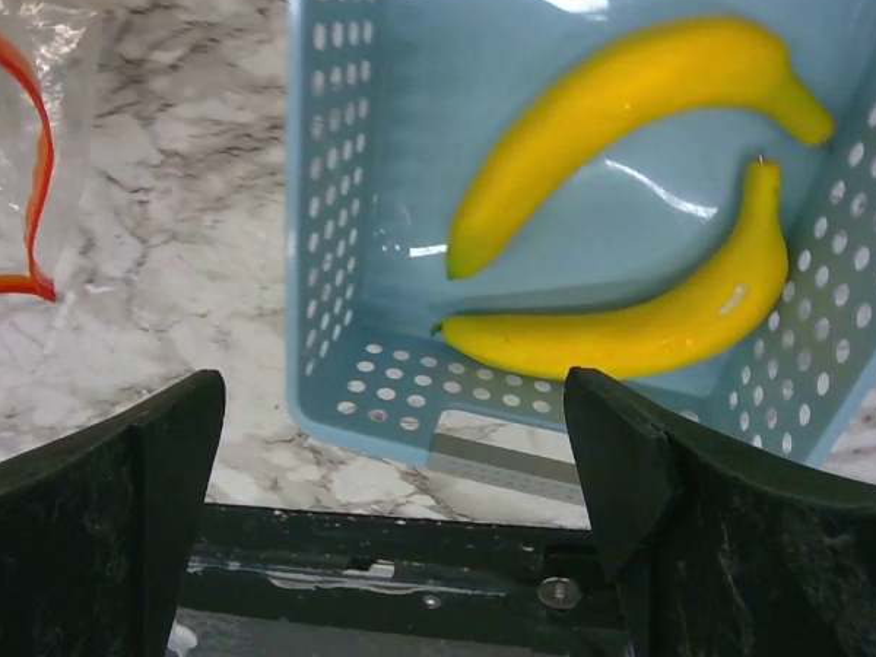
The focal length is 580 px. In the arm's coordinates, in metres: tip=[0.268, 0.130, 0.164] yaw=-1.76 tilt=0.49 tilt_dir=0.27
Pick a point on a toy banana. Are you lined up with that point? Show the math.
Toy banana: at (707, 62)
Going straight down, the gripper lands at: (461, 238)
Gap right in the image ≈ 0.086 m
Gap up in the image ≈ 0.073 m
Image right, in the arm's axes = (cos(yaw), sin(yaw)) = (cos(-1.76), sin(-1.76)) = (-0.188, -0.982)
Image up, in the arm's axes = (-sin(yaw), cos(yaw)) = (0.982, -0.188)
Move = gap right × image right + gap up × image up = 0.086 × (-0.188, -0.982) + 0.073 × (0.982, -0.188) = (0.056, -0.098) m
Goal = tip + move = (0.268, 0.130) + (0.056, -0.098) = (0.324, 0.032) m
Length of the move = √(0.056² + (-0.098)²) = 0.113 m
Lined up (within 0.02 m)? 0.113 ≥ 0.02, so no
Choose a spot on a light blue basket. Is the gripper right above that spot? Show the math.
Light blue basket: at (422, 51)
Going straight down, the gripper lands at: (461, 238)
Gap right in the image ≈ -0.024 m
Gap up in the image ≈ 0.075 m
Image right, in the arm's axes = (cos(yaw), sin(yaw)) = (cos(-1.76), sin(-1.76)) = (-0.188, -0.982)
Image up, in the arm's axes = (-sin(yaw), cos(yaw)) = (0.982, -0.188)
Move = gap right × image right + gap up × image up = -0.024 × (-0.188, -0.982) + 0.075 × (0.982, -0.188) = (0.078, 0.009) m
Goal = tip + move = (0.268, 0.130) + (0.078, 0.009) = (0.346, 0.139) m
Length of the move = √(0.078² + 0.009²) = 0.079 m
Lined up (within 0.02 m)? 0.079 ≥ 0.02, so no
